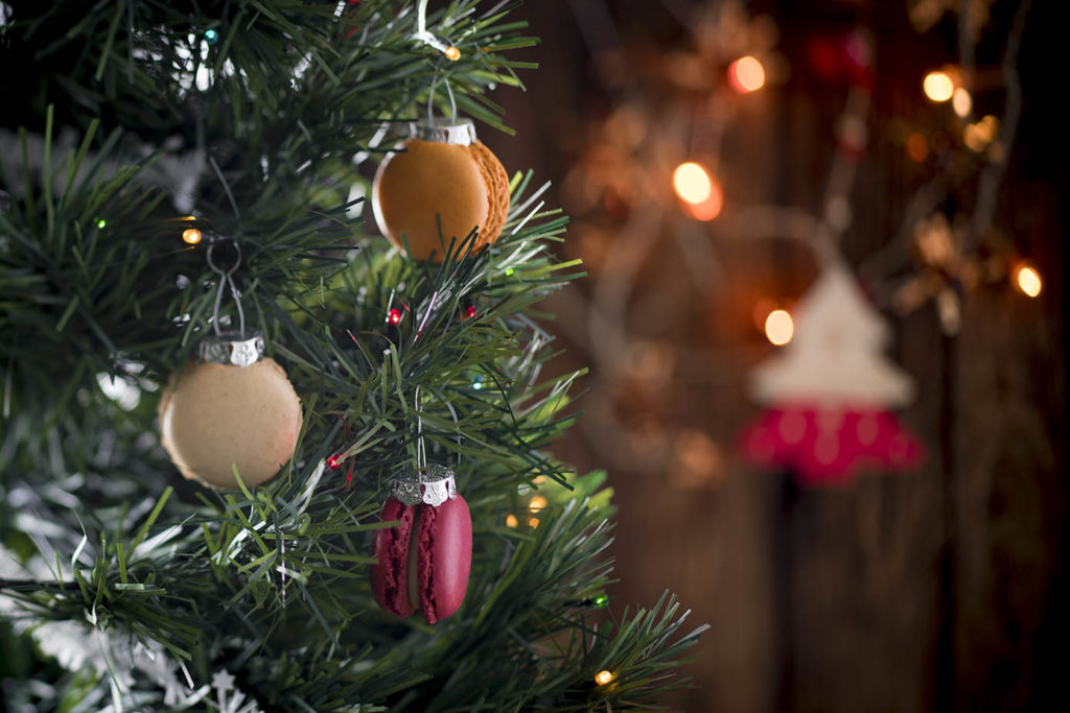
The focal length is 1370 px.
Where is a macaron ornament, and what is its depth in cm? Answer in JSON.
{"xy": [230, 408], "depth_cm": 41.1}
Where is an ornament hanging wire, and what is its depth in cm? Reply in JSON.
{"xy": [226, 283], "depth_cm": 43.4}
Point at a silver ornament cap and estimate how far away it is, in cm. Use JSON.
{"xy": [444, 131], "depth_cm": 43.2}
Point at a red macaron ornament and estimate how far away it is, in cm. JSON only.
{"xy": [422, 545], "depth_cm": 40.1}
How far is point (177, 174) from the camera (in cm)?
52.5
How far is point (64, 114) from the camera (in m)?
0.488
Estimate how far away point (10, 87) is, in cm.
47.1
